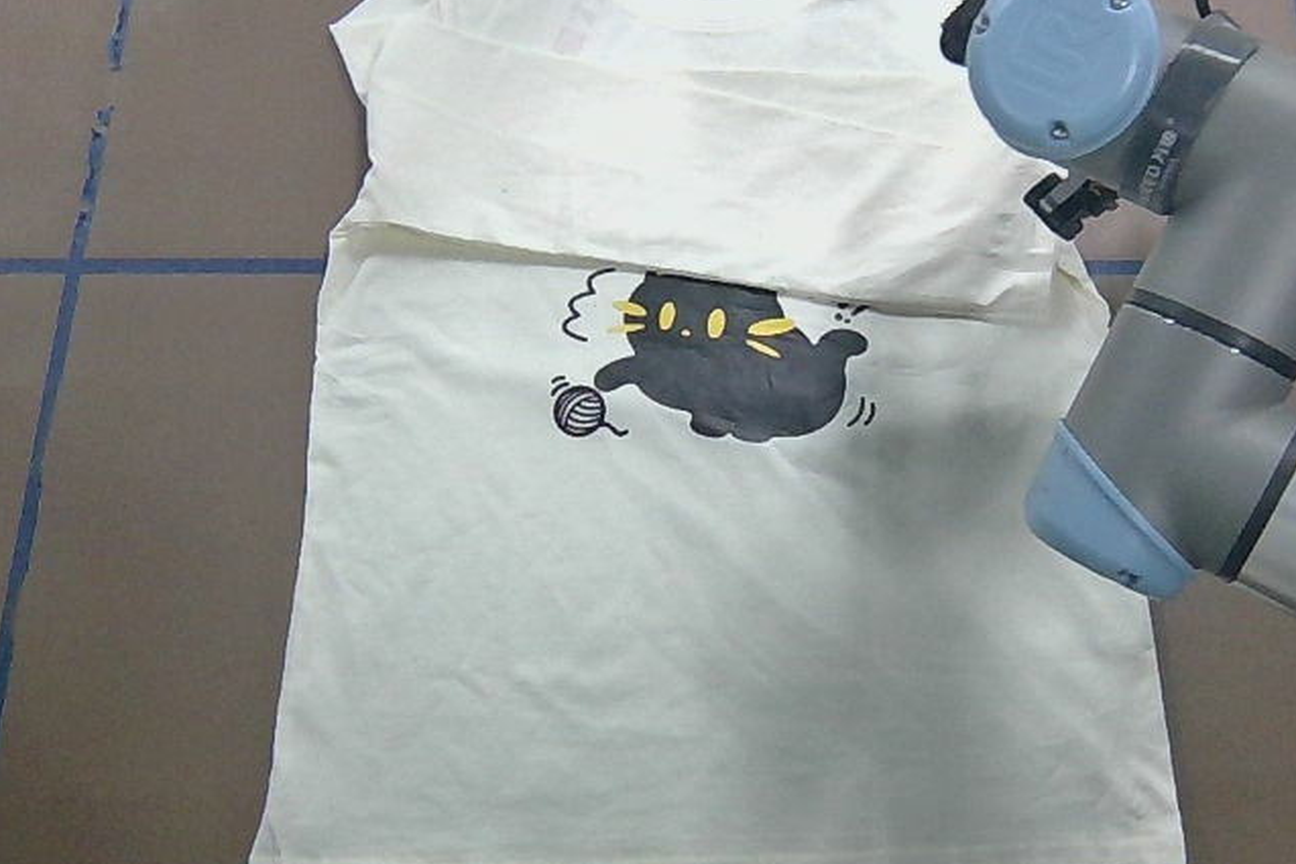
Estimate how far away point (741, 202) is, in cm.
90.8
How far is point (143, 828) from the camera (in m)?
0.770
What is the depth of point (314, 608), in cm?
81.7
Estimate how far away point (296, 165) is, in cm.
92.6
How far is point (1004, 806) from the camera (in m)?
0.781
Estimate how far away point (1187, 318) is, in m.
0.558
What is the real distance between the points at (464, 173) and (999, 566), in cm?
41.7
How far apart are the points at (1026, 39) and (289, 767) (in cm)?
54.2
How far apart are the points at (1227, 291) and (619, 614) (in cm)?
40.4
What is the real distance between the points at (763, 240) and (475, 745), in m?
0.354
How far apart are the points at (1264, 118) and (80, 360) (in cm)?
69.2
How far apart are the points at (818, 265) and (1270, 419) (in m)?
0.381
